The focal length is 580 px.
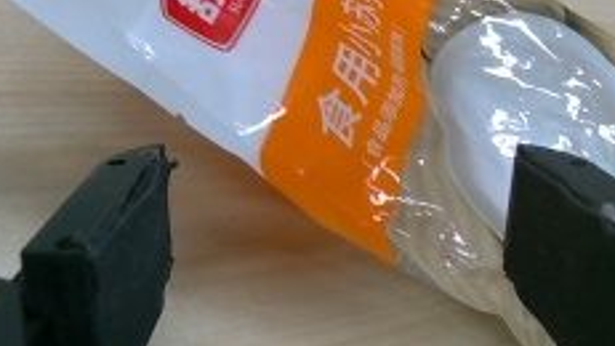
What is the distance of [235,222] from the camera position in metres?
0.15

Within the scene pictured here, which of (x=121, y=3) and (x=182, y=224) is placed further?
(x=182, y=224)

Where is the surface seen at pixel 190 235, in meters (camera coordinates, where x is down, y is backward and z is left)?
(0.015, -0.140, 0.028)

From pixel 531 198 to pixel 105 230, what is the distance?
0.06 meters

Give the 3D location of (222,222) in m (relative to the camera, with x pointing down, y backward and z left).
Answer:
(0.012, -0.145, 0.021)

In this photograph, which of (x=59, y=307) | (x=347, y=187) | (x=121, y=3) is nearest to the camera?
(x=59, y=307)

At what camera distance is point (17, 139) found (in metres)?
0.13

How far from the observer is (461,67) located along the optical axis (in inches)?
5.87

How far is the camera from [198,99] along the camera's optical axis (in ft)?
0.37

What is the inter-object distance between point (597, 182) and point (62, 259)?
0.07 meters

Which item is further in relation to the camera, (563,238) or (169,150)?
(169,150)

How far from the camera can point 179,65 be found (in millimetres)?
113

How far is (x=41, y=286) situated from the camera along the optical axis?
0.07m

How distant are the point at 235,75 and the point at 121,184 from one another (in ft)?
0.15

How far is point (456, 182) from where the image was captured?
133 millimetres

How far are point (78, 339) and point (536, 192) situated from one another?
0.224 ft

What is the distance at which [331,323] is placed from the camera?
0.477 ft

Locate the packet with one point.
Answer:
(328,35)
